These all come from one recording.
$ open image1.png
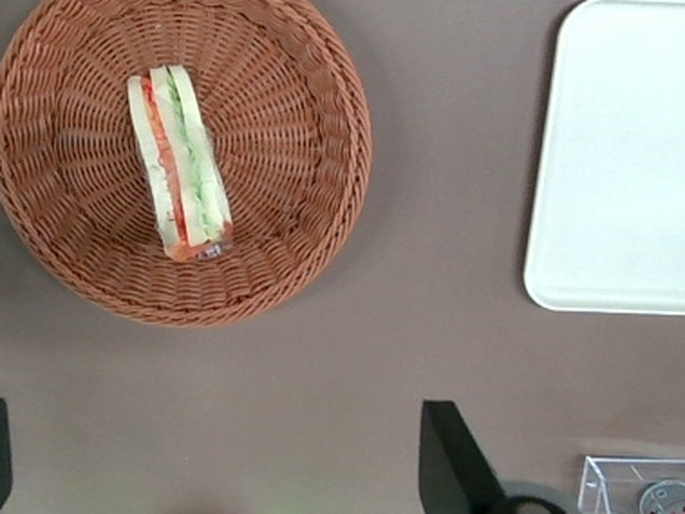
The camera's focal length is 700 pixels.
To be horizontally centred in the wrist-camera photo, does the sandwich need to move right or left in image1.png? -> Right.
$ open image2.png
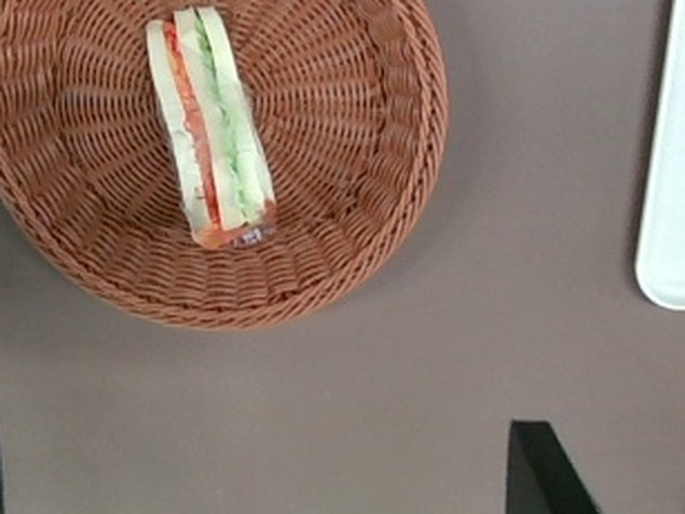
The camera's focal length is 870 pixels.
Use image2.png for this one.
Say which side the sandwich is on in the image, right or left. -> Left.
